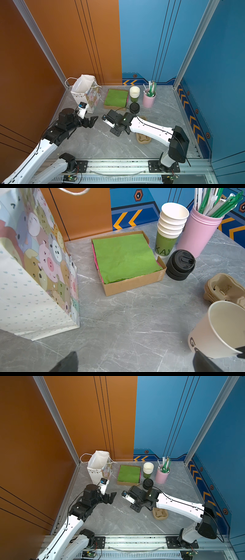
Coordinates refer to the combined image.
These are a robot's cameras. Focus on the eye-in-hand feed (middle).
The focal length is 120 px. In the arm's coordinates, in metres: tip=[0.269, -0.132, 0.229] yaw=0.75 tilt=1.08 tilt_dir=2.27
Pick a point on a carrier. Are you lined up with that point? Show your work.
Carrier: at (226, 290)
Spot straight below the gripper: (127, 371)
Gap right in the image ≈ 0.312 m
Gap up in the image ≈ 0.208 m
Image right, in the arm's axes = (cos(yaw), sin(yaw)) = (cos(0.75), sin(0.75)) = (0.732, 0.682)
Image up, in the arm's axes = (-sin(yaw), cos(yaw)) = (-0.682, 0.732)
Move = gap right · image right + gap up · image up = 0.312 · (0.732, 0.682) + 0.208 · (-0.682, 0.732) = (0.087, 0.365) m
New position = tip + move = (0.269, -0.132) + (0.087, 0.365) = (0.356, 0.233) m
Distance to move = √(0.087² + 0.365²) = 0.375 m
Lined up (within 0.02 m)? 0.375 ≥ 0.02, so no
